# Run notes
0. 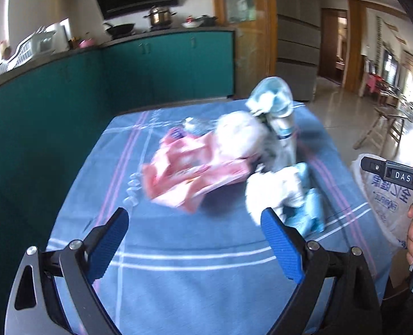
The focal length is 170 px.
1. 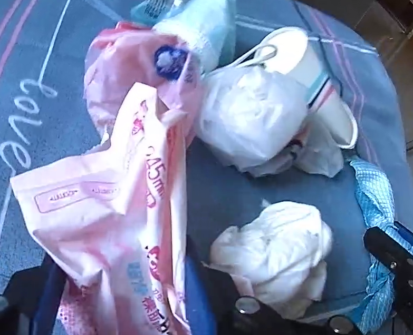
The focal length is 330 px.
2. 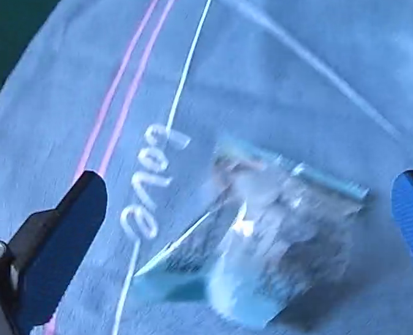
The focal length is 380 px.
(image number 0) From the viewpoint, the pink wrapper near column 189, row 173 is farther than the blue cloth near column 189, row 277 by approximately 5.3 centimeters.
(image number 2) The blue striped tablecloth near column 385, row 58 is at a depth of 22.4 centimeters.
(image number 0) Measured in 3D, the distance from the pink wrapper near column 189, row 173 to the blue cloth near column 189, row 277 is 12.2 centimeters.
